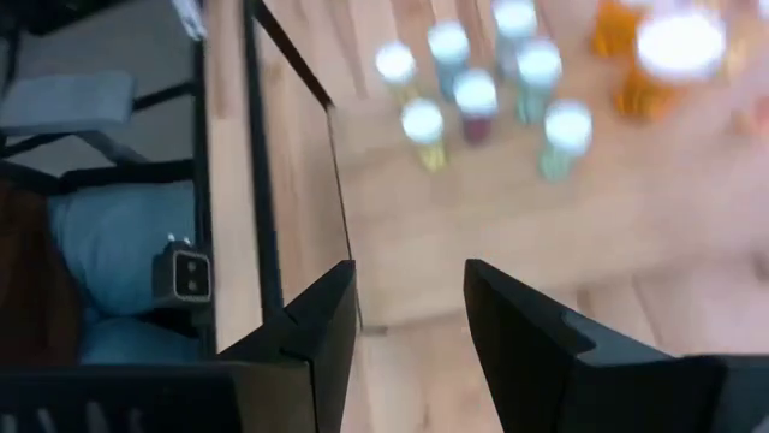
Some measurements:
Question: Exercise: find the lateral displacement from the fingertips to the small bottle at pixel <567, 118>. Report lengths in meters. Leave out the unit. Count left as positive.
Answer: -0.102

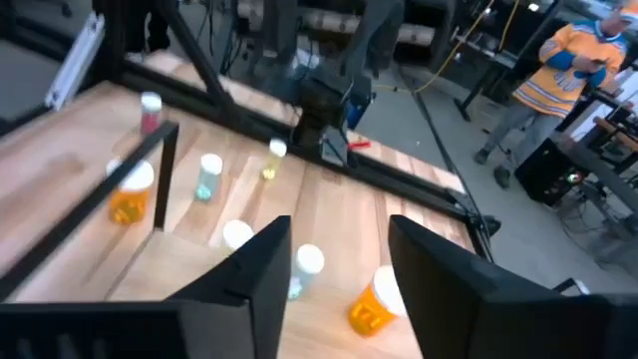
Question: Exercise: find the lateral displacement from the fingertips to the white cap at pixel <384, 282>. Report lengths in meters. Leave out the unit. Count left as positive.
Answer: -0.053

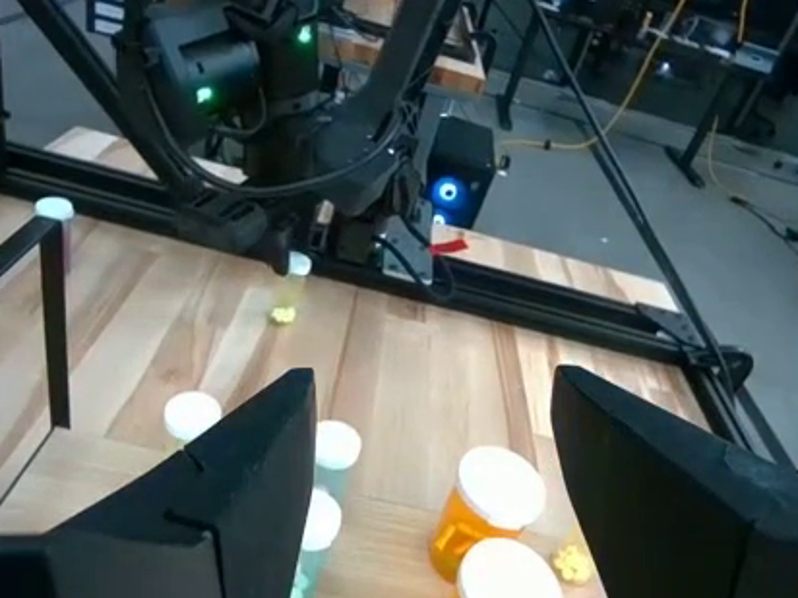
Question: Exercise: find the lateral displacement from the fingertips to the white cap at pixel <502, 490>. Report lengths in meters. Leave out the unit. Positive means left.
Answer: -0.046

